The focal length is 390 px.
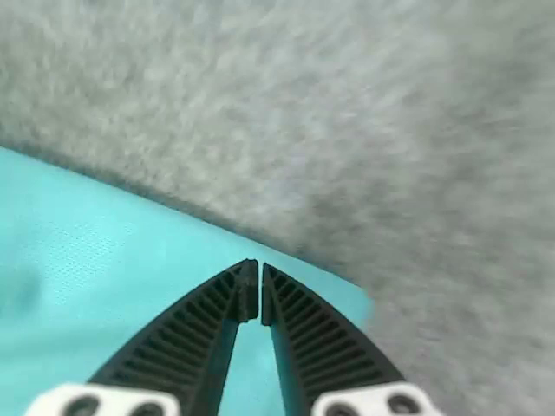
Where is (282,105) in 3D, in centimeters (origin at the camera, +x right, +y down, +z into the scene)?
(-0.1, -4.0, 15.0)

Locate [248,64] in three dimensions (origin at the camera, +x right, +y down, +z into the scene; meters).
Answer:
(-0.014, -0.053, 0.145)

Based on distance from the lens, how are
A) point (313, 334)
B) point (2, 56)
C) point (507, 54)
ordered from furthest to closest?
point (507, 54) > point (2, 56) > point (313, 334)

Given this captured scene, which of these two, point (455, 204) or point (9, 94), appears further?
point (455, 204)

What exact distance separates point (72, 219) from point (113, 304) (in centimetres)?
3.7

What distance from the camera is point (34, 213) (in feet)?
0.481

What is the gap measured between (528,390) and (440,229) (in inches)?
3.82

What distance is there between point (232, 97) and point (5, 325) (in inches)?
4.95

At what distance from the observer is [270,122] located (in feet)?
0.493

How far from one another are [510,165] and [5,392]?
0.751 ft

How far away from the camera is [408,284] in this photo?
0.170m

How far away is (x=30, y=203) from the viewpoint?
0.146m

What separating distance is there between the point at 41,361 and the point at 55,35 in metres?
0.126

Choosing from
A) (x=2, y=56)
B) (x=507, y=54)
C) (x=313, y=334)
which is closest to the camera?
(x=313, y=334)

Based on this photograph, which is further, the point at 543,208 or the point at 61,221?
the point at 543,208

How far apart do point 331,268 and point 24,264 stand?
12.0 cm

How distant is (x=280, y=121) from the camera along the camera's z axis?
151 mm

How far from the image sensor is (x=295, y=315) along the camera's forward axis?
10.5cm

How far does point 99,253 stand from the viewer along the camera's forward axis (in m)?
0.152

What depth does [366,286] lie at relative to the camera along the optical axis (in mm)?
168

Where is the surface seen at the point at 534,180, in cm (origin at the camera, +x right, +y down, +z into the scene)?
(10.6, -1.2, 16.7)

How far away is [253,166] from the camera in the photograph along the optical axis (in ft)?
0.502

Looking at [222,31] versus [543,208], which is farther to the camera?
[543,208]
